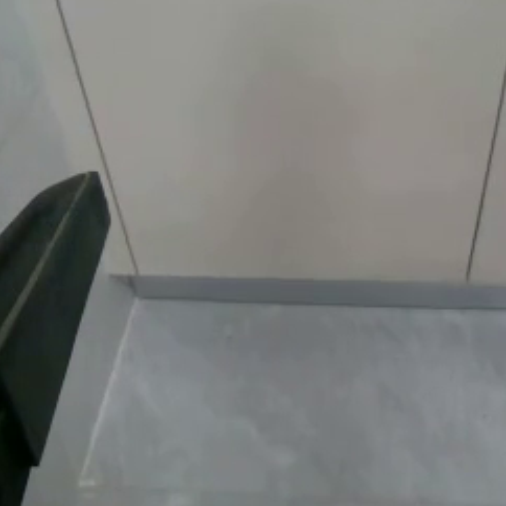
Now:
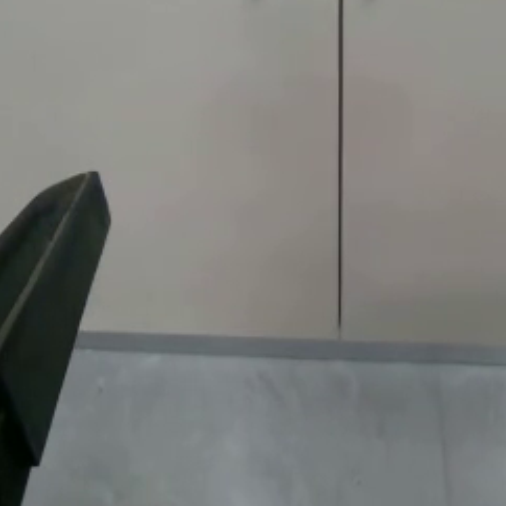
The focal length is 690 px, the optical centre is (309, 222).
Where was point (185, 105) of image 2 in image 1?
[371, 50]
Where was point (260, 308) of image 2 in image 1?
[398, 252]
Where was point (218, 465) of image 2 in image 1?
[352, 401]
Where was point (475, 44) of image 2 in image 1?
out of view
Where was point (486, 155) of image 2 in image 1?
out of view
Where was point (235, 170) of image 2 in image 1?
[404, 113]
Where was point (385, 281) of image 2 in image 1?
out of view
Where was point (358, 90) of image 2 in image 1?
out of view
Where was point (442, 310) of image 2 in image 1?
out of view
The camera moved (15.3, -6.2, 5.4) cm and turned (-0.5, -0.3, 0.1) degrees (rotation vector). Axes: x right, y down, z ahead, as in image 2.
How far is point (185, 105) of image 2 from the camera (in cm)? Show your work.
Same point in image 1: (371, 50)
Lens distortion: small
Without the rotation = (371, 50) rotated by (0.5, 0.3, -0.1) degrees = (374, 43)
Shift in x = 374 − 185 = 189 px
Pixels from centre = 374 − 309 = 65 px
Depth = (focal length × move right − pixels from centre × move ahead) ÷ shift = (690 × 15.3 − 65 × 5.4) ÷ 189 = (10557 − 351) ÷ 189 = 10206 ÷ 189 = 54.0 cm
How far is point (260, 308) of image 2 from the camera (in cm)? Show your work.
Same point in image 1: (398, 252)
Lens distortion: small
Without the rotation = (398, 252) rotated by (0.5, 0.3, -0.1) degrees = (402, 246)
Shift in x = 402 − 260 = 142 px
Pixels from centre = 402 − 309 = 93 px
Depth = (focal length × move right − pixels from centre × move ahead) ÷ shift = (690 × 15.3 − 93 × 5.4) ÷ 142 = (10557 − 502.2) ÷ 142 = 10054.8 ÷ 142 = 70.8 cm
